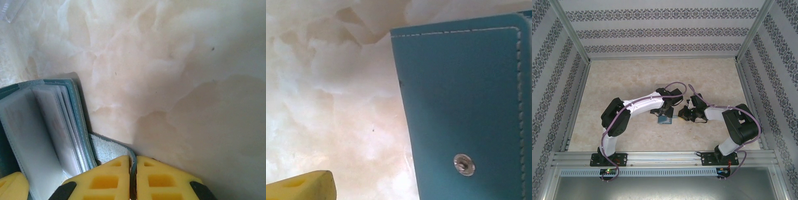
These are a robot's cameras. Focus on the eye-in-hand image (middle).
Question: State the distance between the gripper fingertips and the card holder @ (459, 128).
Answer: Around 2.2 centimeters, I'd say.

